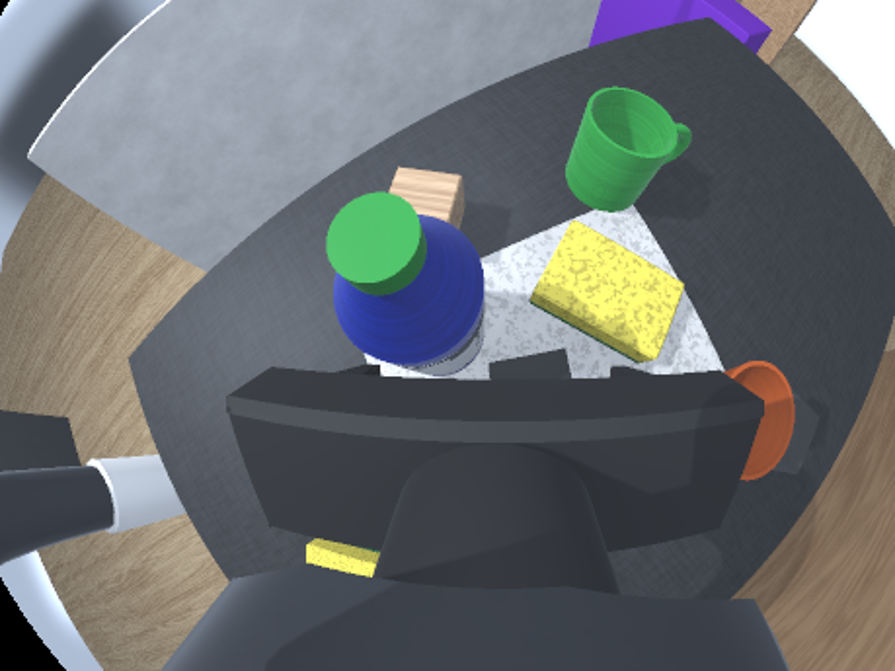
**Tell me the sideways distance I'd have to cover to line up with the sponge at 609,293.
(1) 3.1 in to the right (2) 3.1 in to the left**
1

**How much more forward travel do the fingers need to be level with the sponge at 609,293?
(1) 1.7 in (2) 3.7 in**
2

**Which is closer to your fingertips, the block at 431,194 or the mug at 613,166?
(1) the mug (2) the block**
2

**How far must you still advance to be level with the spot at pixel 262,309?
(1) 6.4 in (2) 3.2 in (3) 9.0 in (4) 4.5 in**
4

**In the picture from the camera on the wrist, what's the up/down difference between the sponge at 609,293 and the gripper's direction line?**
0.8 in up

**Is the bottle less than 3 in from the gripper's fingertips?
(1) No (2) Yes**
2

